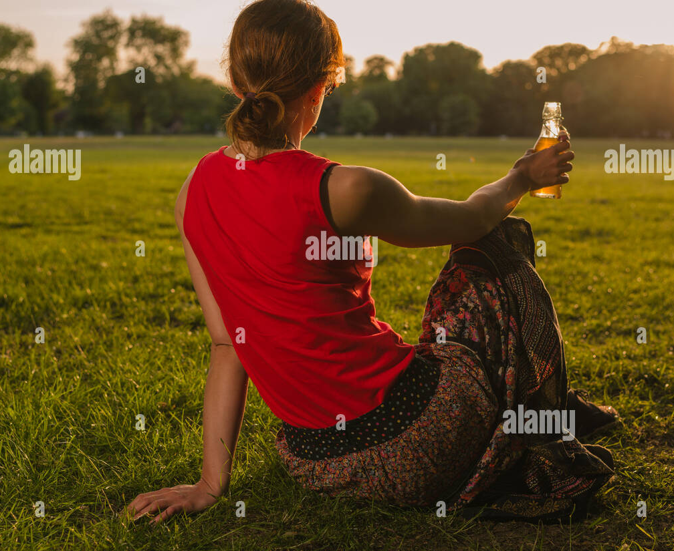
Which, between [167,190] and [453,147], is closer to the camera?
[167,190]

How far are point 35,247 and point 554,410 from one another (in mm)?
6779

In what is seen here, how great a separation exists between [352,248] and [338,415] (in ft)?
1.98

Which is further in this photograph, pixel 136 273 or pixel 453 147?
pixel 453 147

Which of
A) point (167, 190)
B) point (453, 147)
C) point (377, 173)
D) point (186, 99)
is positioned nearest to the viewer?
point (377, 173)

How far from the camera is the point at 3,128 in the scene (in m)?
78.8

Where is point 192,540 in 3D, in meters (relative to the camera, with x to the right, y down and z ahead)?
(-0.51, 0.94, 2.56)

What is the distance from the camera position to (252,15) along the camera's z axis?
2277 millimetres

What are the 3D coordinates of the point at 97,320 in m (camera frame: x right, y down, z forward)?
(-1.74, 0.33, 5.29)

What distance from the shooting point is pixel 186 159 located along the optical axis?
91.4ft

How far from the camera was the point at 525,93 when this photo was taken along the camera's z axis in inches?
3093

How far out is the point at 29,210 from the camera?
11.8 m

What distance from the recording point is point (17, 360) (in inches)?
176

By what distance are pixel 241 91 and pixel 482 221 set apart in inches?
37.5

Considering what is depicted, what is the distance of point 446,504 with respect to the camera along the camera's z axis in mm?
2708

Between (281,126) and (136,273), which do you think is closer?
(281,126)

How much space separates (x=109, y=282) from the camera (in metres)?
6.25

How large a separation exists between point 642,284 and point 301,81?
520cm

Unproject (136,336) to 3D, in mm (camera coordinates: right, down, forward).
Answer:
(-1382, 419, 5002)

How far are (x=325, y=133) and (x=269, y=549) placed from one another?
69917 millimetres

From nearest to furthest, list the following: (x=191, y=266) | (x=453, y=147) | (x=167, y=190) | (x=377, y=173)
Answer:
(x=377, y=173), (x=191, y=266), (x=167, y=190), (x=453, y=147)

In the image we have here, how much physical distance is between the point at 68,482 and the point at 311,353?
136 cm

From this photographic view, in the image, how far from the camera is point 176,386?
157 inches
